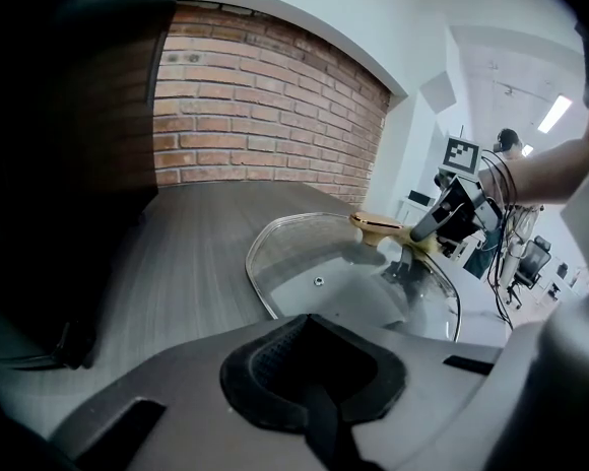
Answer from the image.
Camera distance of the spot at pixel (355, 209), in centimetres? Format: JSON
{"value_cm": 45}
Quick one: depth of the spot at pixel (304, 141), in centimetres? Format: JSON
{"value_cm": 63}
Tell me how far into the scene the spot at pixel (206, 120) sits, measured from the camera. (in centimetres) Format: JSON
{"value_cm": 42}
What's the distance to the spot at pixel (226, 108) from the camera position, in centimetres? Format: JSON
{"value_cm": 43}
What depth does the camera see the spot at pixel (432, 251) at, in centimetres? Format: JSON
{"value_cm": 21}
Depth estimate for the spot at pixel (228, 250), please. (in centimetres) Format: JSON
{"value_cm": 20}
Estimate the distance that separates the spot at pixel (432, 251) and the spot at pixel (355, 209). (in centimetres) Format: JSON
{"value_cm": 26}
